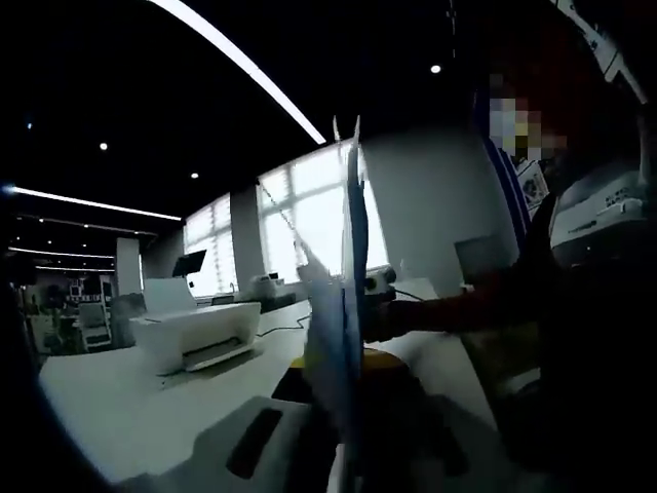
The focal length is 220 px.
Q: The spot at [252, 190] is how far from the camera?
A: 320.5 centimeters.
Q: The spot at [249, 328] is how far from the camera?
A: 63.6 centimeters.
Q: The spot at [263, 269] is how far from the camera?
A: 299.7 centimeters.
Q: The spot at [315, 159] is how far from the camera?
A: 292.0 centimeters.
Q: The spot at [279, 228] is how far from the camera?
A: 302.0 centimeters.
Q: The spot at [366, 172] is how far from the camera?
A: 261.3 centimeters.
